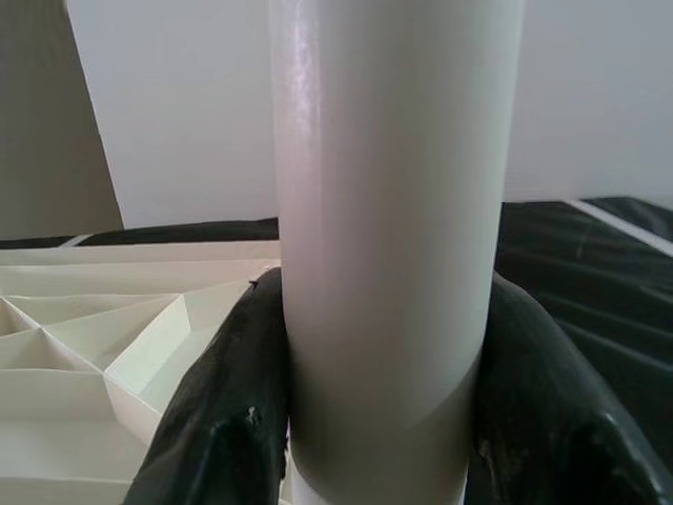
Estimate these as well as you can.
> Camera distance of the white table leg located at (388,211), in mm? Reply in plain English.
The range from the camera to the white table leg located at (388,211) is 56 mm.
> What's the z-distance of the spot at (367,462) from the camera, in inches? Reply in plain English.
Relative to the camera, the spot at (367,462) sits at a depth of 2.7 in.
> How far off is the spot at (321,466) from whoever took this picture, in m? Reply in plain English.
The camera is separated from the spot at (321,466) by 0.072 m.
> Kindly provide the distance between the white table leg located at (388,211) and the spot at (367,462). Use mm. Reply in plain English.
From the white table leg located at (388,211) to the spot at (367,462) it is 42 mm.
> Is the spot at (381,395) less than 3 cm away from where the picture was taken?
No
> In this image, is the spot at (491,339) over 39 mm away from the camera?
Yes
